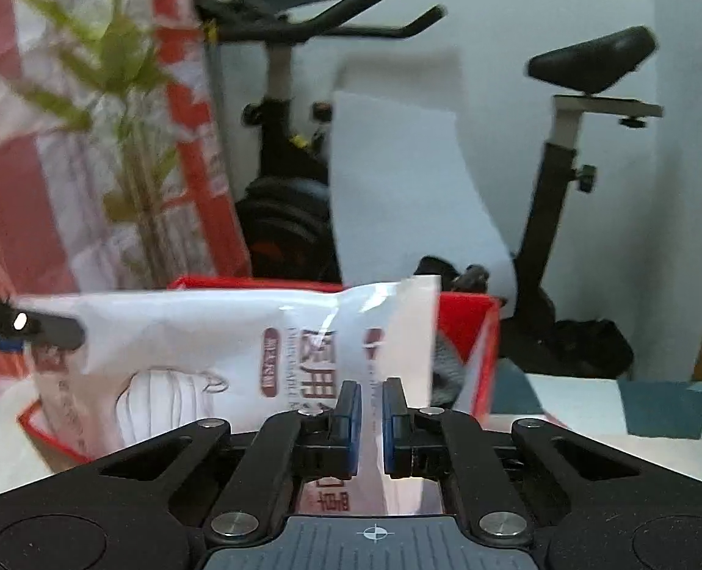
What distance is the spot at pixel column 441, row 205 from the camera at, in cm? Approximately 93.4 cm.
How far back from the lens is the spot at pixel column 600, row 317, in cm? Estimated at 112.4 cm.
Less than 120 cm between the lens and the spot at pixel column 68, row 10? Yes
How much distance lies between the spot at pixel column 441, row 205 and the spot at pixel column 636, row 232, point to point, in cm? Roughly 52.2 cm in a straight line.
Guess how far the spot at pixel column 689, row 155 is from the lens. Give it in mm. About 619 mm.
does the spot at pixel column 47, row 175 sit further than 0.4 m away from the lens Yes
